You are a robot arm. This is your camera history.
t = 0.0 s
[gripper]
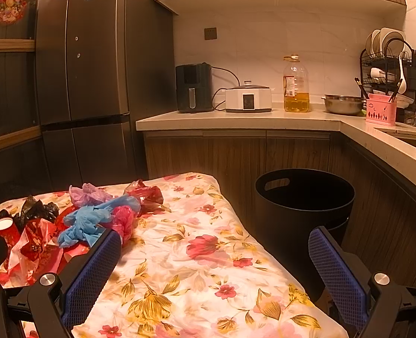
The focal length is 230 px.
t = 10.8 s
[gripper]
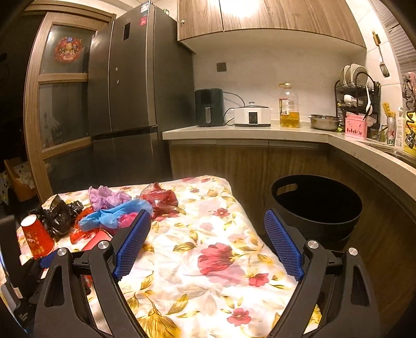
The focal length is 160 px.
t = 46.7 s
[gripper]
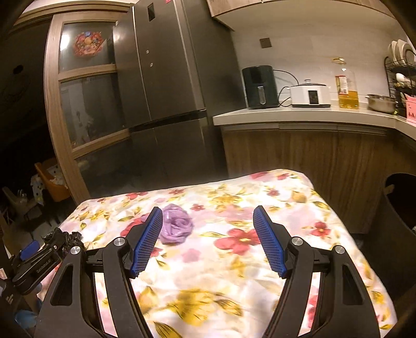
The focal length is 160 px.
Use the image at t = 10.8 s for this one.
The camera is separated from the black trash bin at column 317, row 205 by 37.2 cm.
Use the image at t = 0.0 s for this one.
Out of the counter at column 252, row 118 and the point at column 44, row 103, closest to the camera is the counter at column 252, row 118.
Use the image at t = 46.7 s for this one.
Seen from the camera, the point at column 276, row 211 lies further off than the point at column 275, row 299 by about 17.9 cm.
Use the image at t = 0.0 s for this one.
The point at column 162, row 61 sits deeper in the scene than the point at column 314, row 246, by 125.2 cm.
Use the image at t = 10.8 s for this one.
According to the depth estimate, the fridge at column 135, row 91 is 82.4 cm from the camera.
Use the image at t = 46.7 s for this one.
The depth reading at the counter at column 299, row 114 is 60.1 cm.
